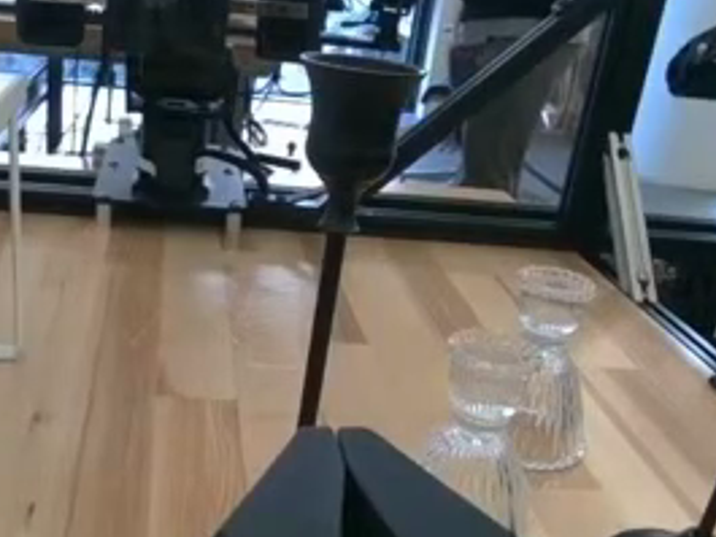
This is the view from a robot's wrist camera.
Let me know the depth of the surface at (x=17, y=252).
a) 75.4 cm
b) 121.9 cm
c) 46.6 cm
c
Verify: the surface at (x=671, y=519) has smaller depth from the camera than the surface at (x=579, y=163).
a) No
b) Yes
b
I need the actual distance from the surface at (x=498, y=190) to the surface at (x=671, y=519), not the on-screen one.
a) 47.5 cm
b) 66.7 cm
a
